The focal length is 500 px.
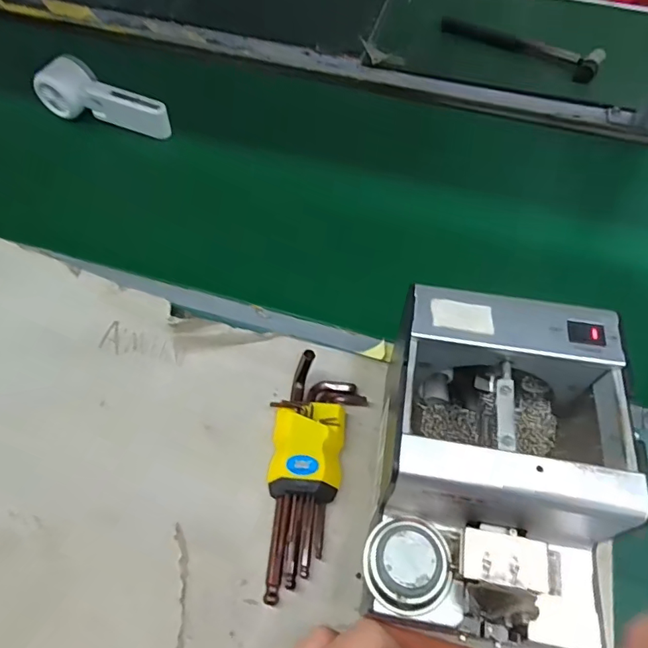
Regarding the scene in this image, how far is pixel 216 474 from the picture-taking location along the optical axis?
402 mm

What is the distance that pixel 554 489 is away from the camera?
0.245m

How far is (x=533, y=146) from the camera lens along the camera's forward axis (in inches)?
29.10

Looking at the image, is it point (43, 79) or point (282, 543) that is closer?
point (282, 543)

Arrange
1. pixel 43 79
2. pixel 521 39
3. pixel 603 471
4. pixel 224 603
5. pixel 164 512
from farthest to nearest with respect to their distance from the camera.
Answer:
pixel 521 39 > pixel 43 79 > pixel 164 512 > pixel 224 603 > pixel 603 471

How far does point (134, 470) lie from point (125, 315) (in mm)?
139

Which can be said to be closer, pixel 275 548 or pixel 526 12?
pixel 275 548

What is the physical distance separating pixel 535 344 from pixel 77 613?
34.6 centimetres

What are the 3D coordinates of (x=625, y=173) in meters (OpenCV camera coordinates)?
(0.433, -0.215, 0.725)

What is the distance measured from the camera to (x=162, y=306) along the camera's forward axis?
0.462m

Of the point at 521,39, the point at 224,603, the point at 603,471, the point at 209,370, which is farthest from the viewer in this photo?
the point at 521,39

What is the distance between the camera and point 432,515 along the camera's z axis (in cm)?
29.3

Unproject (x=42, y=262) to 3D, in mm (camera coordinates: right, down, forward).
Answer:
(-252, -55, 450)

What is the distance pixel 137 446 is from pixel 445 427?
25.8 centimetres

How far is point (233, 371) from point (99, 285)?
0.152 m

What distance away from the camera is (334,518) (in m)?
0.375

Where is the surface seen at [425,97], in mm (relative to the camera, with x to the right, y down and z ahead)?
(146, -327, 728)

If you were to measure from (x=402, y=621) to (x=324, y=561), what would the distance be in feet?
0.305

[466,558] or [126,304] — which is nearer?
[466,558]

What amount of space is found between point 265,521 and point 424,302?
0.676 feet

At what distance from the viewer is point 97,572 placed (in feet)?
1.171

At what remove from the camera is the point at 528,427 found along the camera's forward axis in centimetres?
33.8

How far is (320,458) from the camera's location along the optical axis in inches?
14.68
